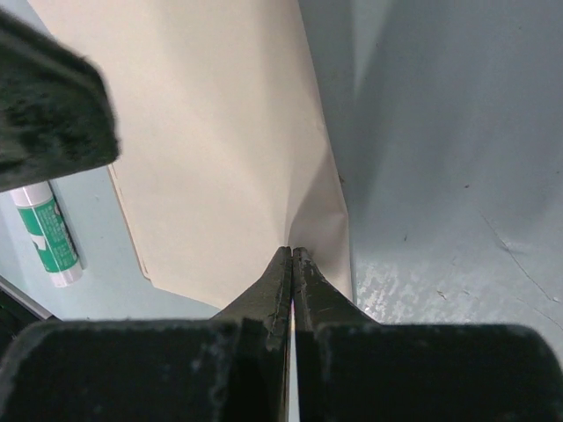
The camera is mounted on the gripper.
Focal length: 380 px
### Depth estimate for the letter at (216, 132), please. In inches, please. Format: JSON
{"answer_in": 5.7}

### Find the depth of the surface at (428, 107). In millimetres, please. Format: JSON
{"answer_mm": 101}

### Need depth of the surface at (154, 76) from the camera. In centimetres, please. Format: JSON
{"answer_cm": 14.8}

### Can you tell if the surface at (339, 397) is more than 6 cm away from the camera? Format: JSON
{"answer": false}

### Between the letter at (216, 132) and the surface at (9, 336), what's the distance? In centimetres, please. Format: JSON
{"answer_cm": 35.3}

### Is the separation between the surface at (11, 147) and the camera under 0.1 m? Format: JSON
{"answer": true}

